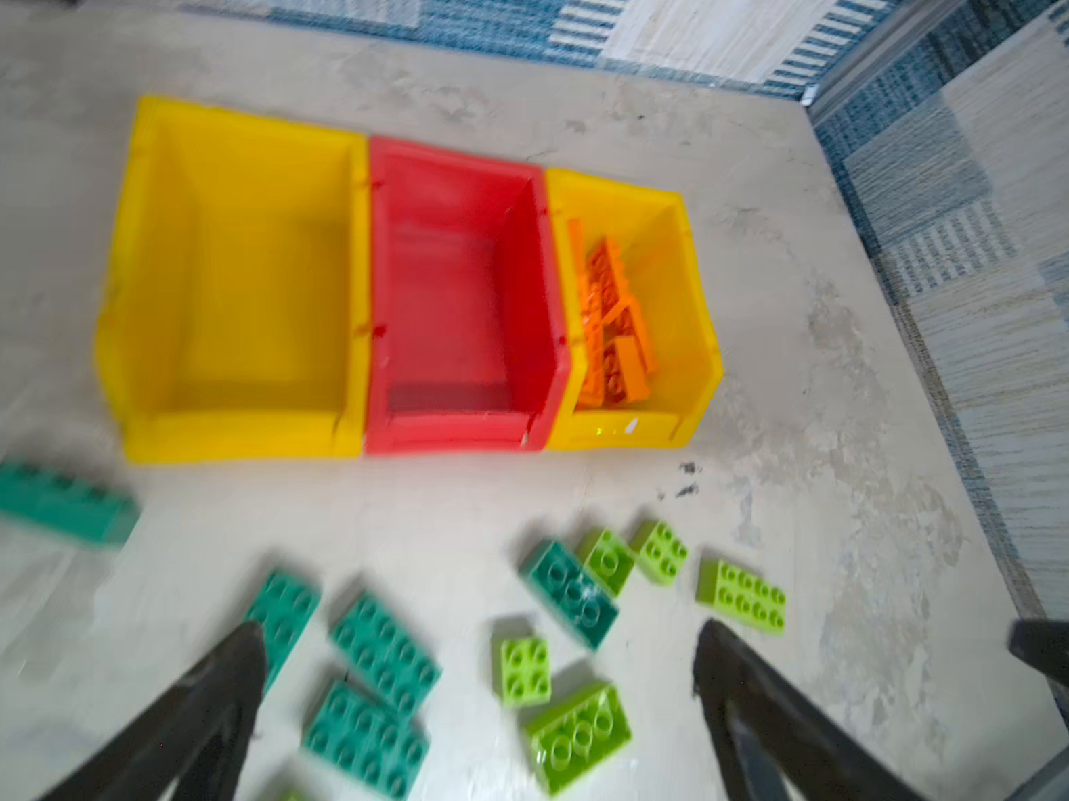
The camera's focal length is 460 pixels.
1. To correct an aim that landed on the small teal brick at (28, 492) when the dark teal lego at (393, 664) was the target, which way in the image should it move, right or left?
right
2. Moving your eyes upward from the bottom of the picture, which do you hit first: the dark teal lego at (393, 664) or the small teal brick at (28, 492)?
the dark teal lego
3. If you resized a life-size image of the dark teal lego at (393, 664) to match the actual dimensions of the red bin at (470, 339), would you be enlarging it?
yes
4. When packing a bag, which of the red bin at (470, 339) or the dark teal lego at (393, 664) is the less bulky item to fit in?
the dark teal lego
5. If I poke the left side of the small teal brick at (28, 492), as seen in the image, does it move closer to the dark teal lego at (393, 664)?
yes
